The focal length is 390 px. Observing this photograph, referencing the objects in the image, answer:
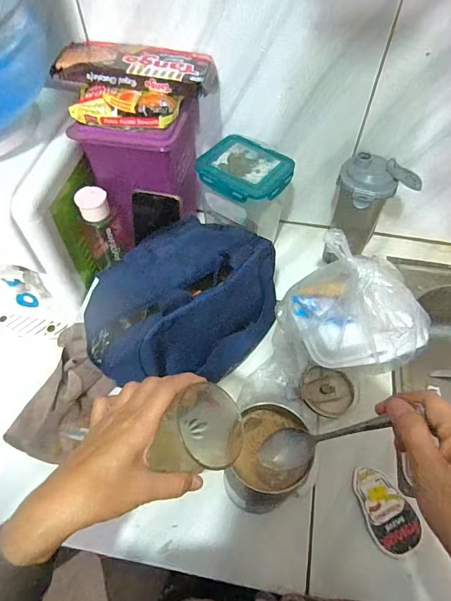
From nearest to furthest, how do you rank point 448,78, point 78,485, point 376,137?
point 78,485, point 448,78, point 376,137

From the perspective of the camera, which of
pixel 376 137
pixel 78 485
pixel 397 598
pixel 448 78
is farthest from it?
pixel 376 137

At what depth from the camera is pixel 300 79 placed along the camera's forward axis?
1.817ft

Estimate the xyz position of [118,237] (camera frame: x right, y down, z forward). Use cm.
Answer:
(-17.0, -10.1, 62.9)

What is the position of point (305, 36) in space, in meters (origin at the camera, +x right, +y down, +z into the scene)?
(0.103, -0.338, 0.510)

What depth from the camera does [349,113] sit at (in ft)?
1.895

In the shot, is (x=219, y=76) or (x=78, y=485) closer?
(x=78, y=485)

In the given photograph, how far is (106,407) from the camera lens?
0.346 meters

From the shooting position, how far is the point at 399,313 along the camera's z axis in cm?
47.6

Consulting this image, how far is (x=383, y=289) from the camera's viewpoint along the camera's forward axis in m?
0.479

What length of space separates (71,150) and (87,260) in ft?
0.609

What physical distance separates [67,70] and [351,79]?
376 mm

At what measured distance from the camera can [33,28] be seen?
475 mm

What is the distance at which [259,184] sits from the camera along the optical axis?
553mm

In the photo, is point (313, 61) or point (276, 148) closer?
point (313, 61)

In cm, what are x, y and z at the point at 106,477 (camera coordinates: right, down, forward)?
(-8.5, 12.5, 27.7)

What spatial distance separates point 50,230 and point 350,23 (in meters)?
0.468

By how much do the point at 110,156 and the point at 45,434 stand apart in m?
0.402

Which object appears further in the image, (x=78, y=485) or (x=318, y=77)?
(x=318, y=77)

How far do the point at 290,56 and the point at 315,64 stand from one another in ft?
0.117

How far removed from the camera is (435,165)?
613 millimetres

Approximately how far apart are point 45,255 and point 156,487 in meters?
0.396

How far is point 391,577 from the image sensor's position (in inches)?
17.69
